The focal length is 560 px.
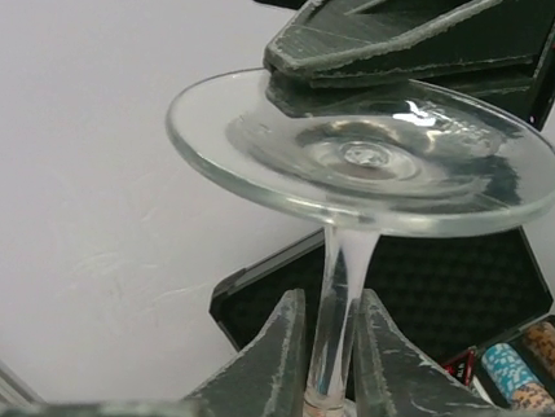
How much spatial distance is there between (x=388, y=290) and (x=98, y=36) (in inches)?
15.01

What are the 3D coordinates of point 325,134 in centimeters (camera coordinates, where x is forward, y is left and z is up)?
(10.7, -0.9, 1.4)

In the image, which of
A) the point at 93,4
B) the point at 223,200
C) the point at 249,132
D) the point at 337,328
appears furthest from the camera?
the point at 223,200

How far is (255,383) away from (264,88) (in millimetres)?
61

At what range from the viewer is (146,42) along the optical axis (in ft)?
1.831

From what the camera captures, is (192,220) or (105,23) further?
(192,220)

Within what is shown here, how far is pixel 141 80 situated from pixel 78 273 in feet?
0.817

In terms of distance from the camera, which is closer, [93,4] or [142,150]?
[93,4]

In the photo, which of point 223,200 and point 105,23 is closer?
point 105,23

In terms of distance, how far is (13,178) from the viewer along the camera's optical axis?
0.630 m

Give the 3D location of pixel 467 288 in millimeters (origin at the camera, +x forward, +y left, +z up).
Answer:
(588, -208, -87)

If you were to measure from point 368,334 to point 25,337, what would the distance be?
71.7 centimetres

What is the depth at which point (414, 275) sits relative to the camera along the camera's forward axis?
1.914 feet

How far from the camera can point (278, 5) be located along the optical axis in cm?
25.3

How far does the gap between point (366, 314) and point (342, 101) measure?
0.045m

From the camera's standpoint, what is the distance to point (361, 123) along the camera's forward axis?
114 mm

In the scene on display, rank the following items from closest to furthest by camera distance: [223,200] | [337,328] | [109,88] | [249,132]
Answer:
[249,132] → [337,328] → [109,88] → [223,200]

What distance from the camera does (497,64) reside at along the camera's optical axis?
141 millimetres

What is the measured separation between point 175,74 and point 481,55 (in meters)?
0.469

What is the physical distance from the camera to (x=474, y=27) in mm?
129

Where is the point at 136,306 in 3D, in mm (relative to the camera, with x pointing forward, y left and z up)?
(699, 169, -119)

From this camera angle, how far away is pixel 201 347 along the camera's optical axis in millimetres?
724

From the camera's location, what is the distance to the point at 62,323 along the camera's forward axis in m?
0.716
